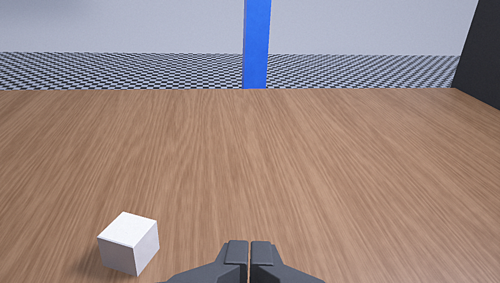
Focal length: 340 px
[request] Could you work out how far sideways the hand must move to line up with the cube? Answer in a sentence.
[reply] The left/right displacement of the cube relative to the tool tip is 8.2 cm to the left.
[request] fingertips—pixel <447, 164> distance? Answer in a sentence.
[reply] The gap between the jaw tips and pixel <447, 164> is about 33.8 cm.
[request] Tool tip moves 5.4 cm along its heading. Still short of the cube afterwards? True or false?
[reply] True.
